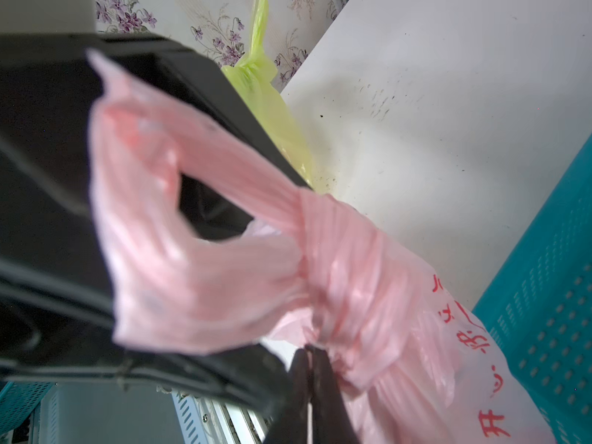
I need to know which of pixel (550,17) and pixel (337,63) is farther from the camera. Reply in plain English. Pixel (337,63) lies farther out.
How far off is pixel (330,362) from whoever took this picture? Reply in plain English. Approximately 8.8 cm.
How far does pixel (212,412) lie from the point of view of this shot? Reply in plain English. Depth: 39.2 cm.
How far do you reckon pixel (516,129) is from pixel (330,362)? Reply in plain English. That's roughly 37.8 cm.
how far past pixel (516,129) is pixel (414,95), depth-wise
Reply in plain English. Around 9.8 cm deeper.
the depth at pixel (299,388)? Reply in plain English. It's about 7.3 cm away.
